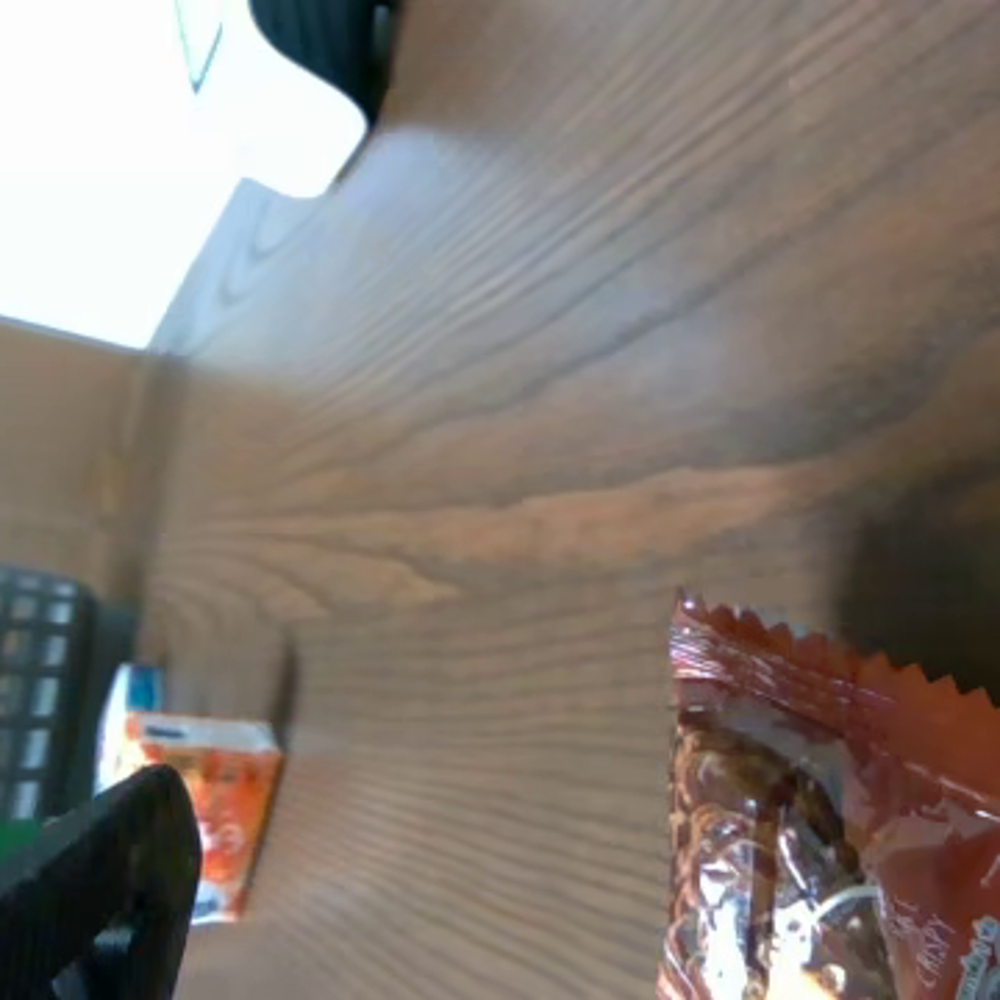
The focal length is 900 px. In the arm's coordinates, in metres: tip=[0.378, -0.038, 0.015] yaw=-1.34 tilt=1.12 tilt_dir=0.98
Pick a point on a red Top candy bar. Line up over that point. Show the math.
Red Top candy bar: at (876, 831)
Going straight down, the gripper lands at: (708, 823)
Error right in the image ≈ 0.016 m
Error up in the image ≈ 0.000 m
Image right, in the arm's axes = (cos(yaw), sin(yaw)) = (cos(-1.34), sin(-1.34)) = (0.229, -0.973)
Image up, in the arm's axes = (-sin(yaw), cos(yaw)) = (0.973, 0.229)
Move = error right × image right + error up × image up = 0.016 × (0.229, -0.973) + 0.000 × (0.973, 0.229) = (0.004, -0.016) m
New position = tip + move = (0.378, -0.038) + (0.004, -0.016) = (0.382, -0.054) m
Length of the move = √(0.004² + (-0.016)²) = 0.016 m
Already lined up (within 0.02 m)? 0.016 < 0.02, so yes
